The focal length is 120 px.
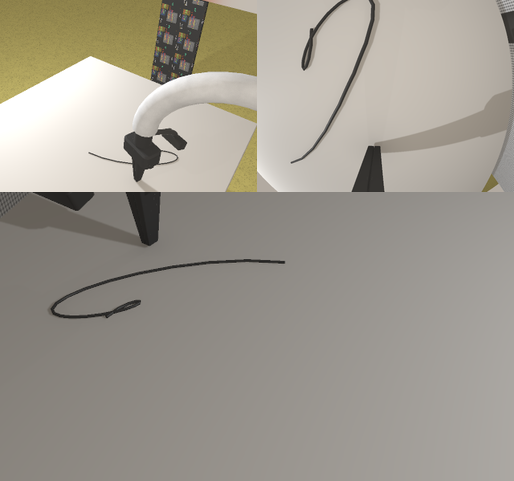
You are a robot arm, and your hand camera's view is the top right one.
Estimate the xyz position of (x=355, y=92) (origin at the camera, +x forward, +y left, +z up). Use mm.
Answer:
(108, 28, 3)

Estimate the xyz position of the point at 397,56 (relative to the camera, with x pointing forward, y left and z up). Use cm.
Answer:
(9.8, -1.1, 3.4)

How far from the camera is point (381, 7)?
0.084m

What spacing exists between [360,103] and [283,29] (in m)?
0.126

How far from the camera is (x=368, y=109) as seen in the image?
11.3cm

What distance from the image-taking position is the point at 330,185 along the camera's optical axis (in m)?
0.163

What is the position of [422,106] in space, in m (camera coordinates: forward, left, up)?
(0.112, -0.036, -0.010)

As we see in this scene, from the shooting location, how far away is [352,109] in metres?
0.113

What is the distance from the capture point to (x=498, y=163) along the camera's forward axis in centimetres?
36.0

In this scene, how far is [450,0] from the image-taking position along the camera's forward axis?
7.9cm

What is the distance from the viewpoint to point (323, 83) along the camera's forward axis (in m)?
0.105

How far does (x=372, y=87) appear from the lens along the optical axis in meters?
0.106

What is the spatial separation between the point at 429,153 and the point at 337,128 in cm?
11.5

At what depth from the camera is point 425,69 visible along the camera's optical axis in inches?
4.00
